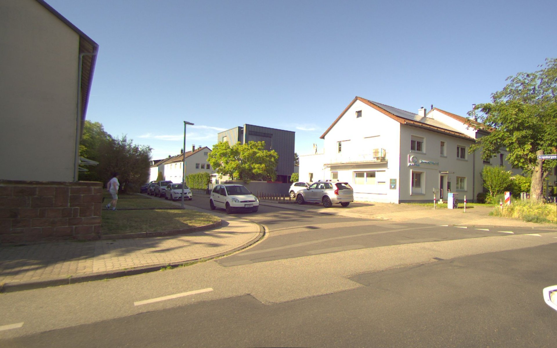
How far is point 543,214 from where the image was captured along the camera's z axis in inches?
543

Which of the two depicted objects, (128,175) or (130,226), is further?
(128,175)

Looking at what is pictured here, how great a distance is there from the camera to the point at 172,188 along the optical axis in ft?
77.8

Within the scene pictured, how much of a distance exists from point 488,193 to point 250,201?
2704cm

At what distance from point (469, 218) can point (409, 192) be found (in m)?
9.48

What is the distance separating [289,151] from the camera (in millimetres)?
44522

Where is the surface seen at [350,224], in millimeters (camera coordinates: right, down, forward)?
(2627, 1768, 10771)

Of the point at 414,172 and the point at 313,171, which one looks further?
the point at 313,171

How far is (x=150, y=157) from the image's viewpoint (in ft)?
82.8

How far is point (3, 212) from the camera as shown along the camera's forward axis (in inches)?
233

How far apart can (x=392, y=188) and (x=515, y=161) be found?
300 inches

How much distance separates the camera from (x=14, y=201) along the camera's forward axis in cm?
602

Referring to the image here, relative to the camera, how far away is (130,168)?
23.7 meters

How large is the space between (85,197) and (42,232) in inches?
41.7

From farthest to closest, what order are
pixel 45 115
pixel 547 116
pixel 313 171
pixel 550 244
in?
pixel 313 171
pixel 547 116
pixel 45 115
pixel 550 244

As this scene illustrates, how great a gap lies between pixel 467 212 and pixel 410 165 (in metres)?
7.71

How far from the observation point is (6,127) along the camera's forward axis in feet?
35.9

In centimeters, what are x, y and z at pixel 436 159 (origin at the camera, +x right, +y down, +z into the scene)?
(1388, -141, 2541)

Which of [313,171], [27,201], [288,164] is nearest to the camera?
[27,201]

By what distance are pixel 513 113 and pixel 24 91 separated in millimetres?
25094

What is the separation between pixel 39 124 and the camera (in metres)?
11.5

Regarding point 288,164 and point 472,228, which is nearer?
point 472,228

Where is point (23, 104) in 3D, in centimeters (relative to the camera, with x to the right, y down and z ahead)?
(-1009, -271, 1123)
